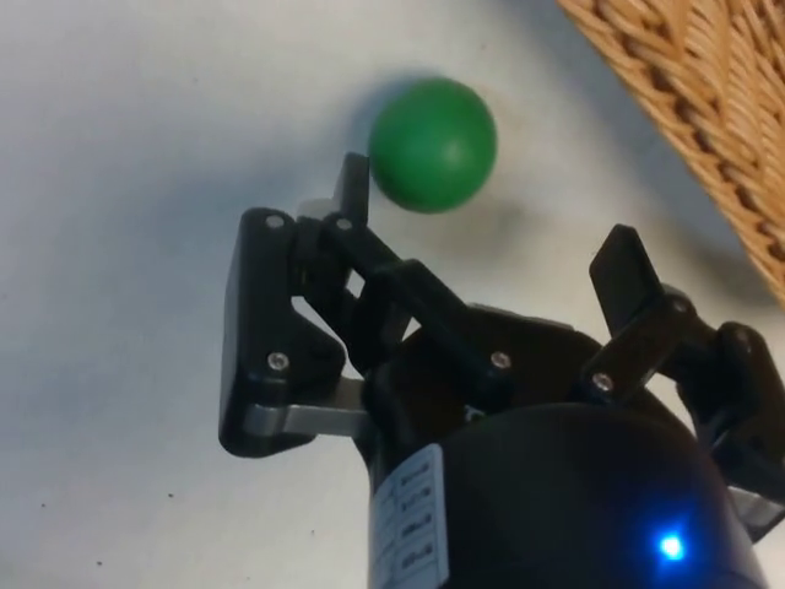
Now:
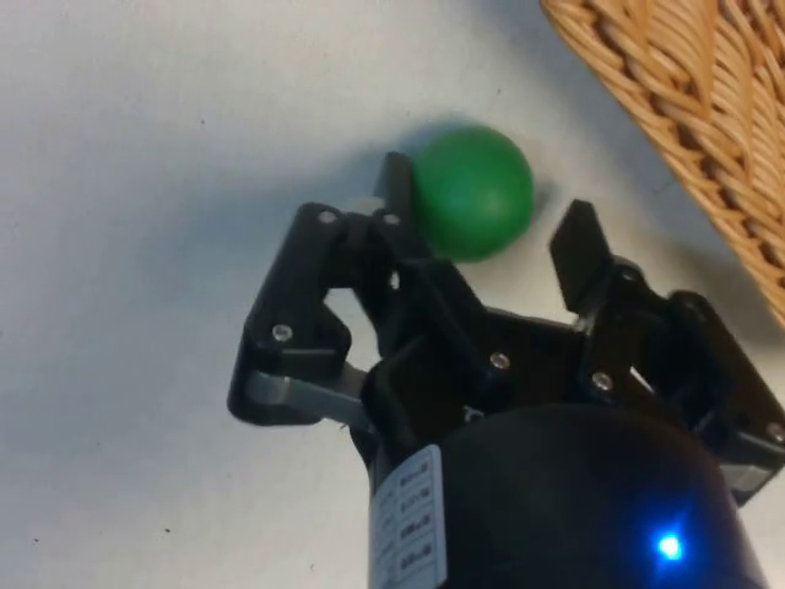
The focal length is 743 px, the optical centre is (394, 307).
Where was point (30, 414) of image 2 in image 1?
[28, 377]
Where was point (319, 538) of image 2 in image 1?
[314, 506]
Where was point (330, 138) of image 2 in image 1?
[314, 96]
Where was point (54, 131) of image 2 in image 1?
[45, 90]
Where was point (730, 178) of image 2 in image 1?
[699, 123]
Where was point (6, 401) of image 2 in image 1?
[5, 364]
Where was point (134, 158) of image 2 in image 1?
[123, 117]
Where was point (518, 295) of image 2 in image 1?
[504, 257]
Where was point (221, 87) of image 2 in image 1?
[206, 45]
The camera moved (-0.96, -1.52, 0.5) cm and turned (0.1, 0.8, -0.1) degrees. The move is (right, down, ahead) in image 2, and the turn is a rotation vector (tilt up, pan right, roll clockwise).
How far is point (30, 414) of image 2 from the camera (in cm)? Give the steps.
Same point in image 1: (28, 377)
Lens distortion: small
Corrected for the turn = (28, 377) rotated by (-0.1, -0.8, 0.1) degrees = (15, 378)
Parallax in y = 378 − 414 = -36 px
Pixels from centre = 378 − 307 = 71 px
Depth = (focal length × move down − pixels from centre × move ahead) / parallax = (743 × (-1.52) − 71 × 0.5) / (-36) = (-1129.36 − 35.5) / (-36) = -1164.86 / (-36) = 32.4 cm
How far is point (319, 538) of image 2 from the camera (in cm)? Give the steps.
Same point in image 1: (314, 506)
Lens distortion: small
Corrected for the turn = (314, 506) rotated by (-0.1, -0.8, 0.1) degrees = (303, 508)
Parallax in y = 508 − 538 = -30 px
Pixels from centre = 508 − 307 = 201 px
Depth = (focal length × move down − pixels from centre × move ahead) / parallax = (743 × (-1.52) − 201 × 0.5) / (-30) = (-1129.36 − 100.5) / (-30) = -1229.86 / (-30) = 41.0 cm
